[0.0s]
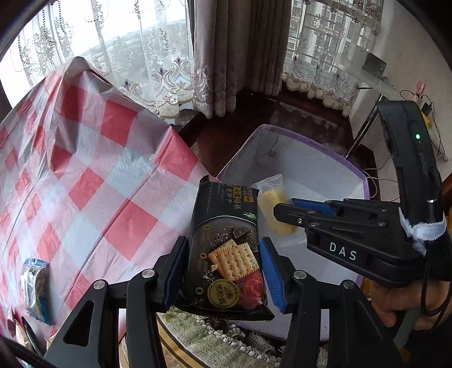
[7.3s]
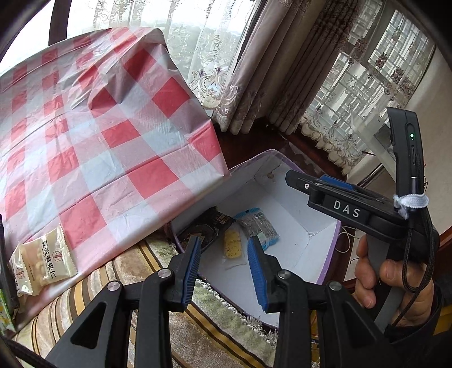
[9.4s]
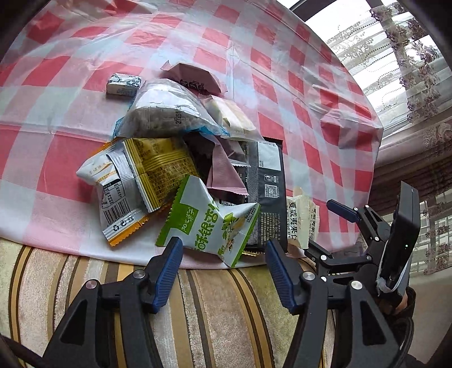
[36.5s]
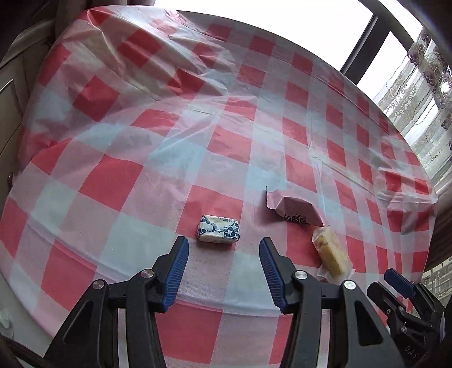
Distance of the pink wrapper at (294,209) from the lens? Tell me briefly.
17.9 centimetres from the camera.
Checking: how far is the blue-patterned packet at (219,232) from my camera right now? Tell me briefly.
That's 14.4 centimetres.
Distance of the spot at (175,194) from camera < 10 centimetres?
Nope
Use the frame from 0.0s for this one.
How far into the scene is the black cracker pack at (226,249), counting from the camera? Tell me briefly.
Close to 10.8 centimetres.
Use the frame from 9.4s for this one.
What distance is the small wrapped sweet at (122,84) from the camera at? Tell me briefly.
Roughly 12.1 centimetres.
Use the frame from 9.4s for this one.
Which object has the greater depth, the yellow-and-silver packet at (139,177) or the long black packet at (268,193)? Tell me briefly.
I think the long black packet.
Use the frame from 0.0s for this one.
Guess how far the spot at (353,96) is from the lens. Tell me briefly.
100.2 centimetres from the camera.
